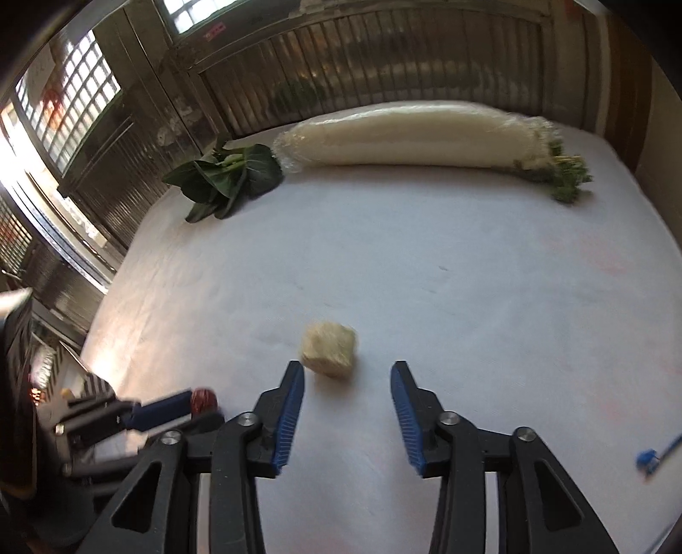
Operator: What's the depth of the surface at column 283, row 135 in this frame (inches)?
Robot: That's 10.1 in.
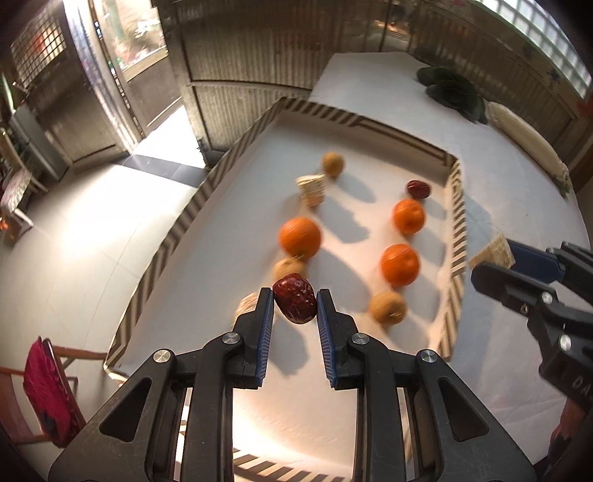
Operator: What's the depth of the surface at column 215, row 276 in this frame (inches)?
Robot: That's 6.9 in.
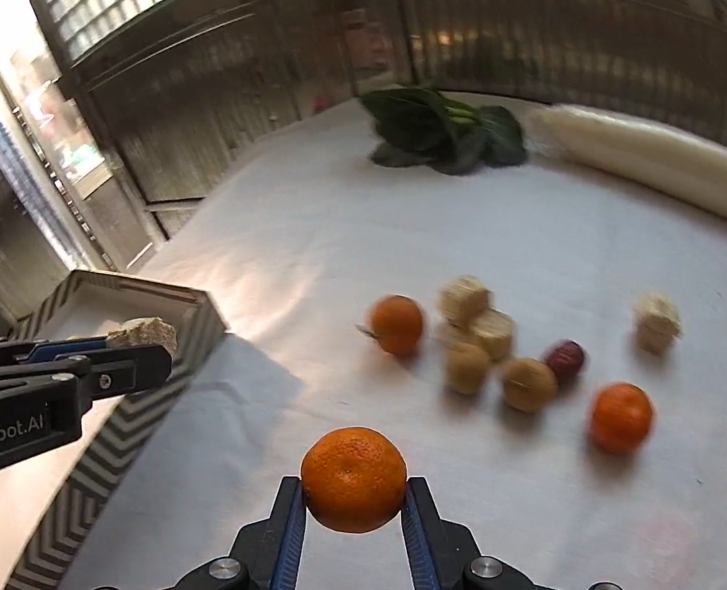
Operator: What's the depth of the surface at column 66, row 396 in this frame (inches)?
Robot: That's 3.3 in.
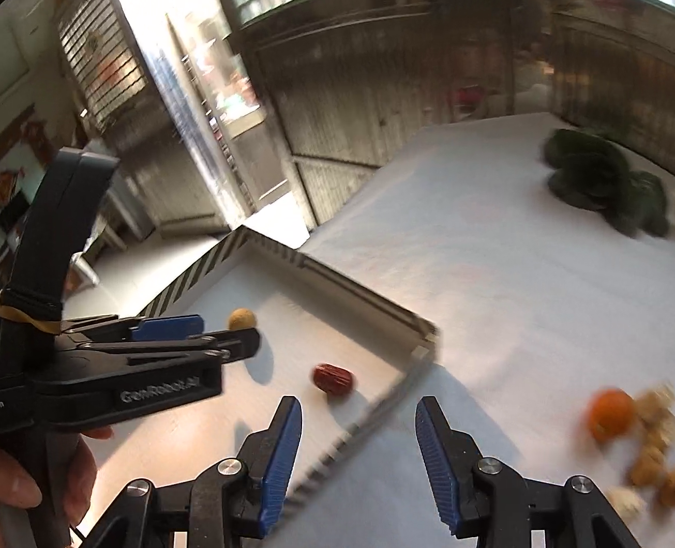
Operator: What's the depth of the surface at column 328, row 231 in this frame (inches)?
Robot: That's 12.8 in.
